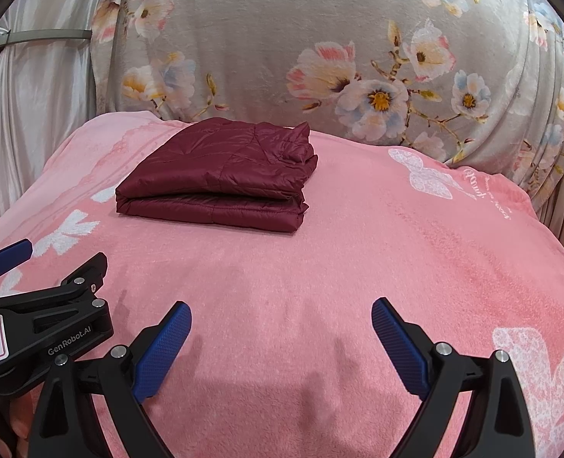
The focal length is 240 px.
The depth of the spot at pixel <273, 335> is 6.2 in.
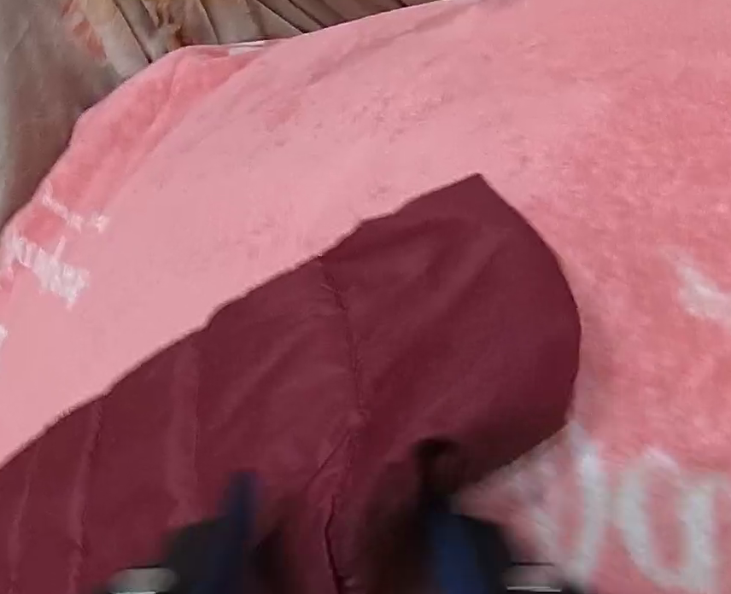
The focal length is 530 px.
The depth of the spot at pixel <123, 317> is 10.9 in.
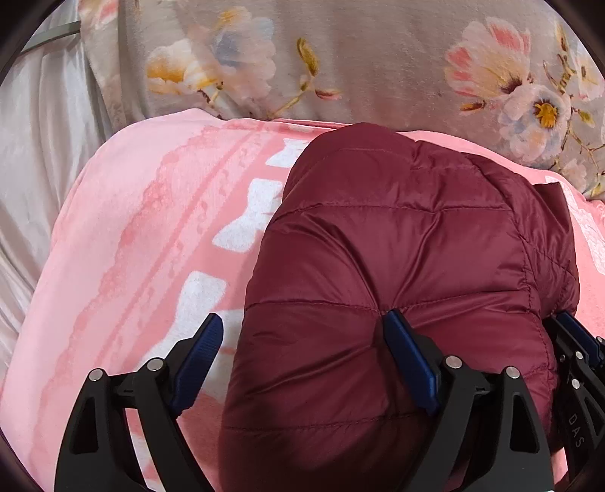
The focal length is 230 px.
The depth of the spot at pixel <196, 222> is 9.5 in.
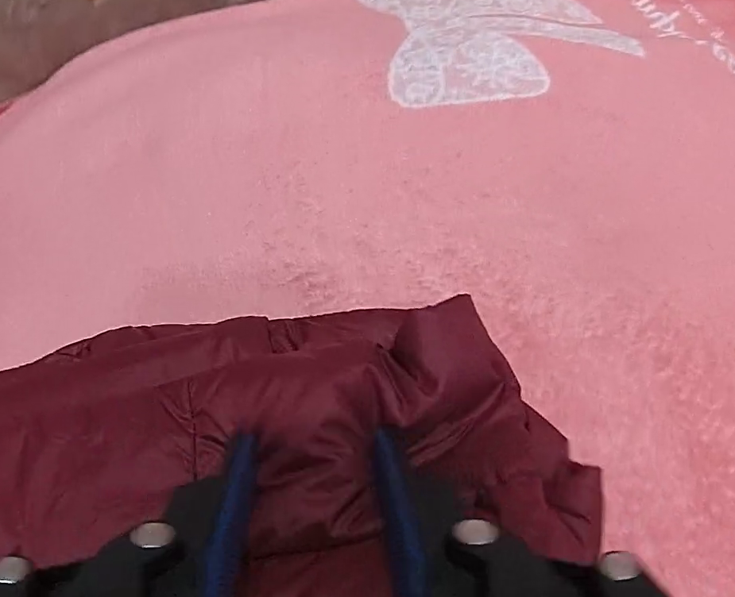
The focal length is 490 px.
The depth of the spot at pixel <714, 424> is 5.4 in.
